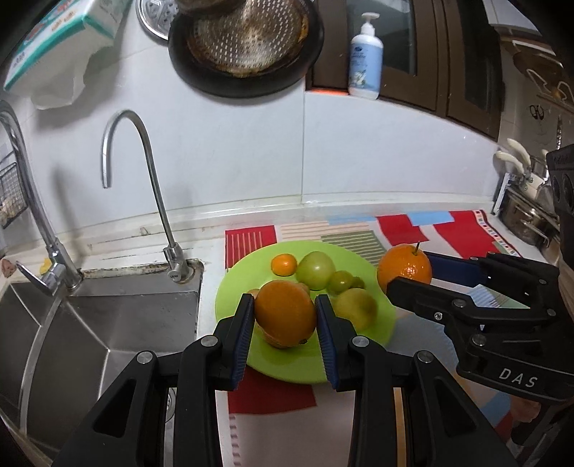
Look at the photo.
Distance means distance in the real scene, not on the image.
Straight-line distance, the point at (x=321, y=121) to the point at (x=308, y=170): 4 in.
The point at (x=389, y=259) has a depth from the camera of 5 in.
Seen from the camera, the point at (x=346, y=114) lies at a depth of 13 in.
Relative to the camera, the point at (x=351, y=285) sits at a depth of 10 in.
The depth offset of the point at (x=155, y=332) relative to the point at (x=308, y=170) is -5 in.
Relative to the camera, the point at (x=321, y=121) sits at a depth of 13 in.
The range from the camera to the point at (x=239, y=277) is 11 in.
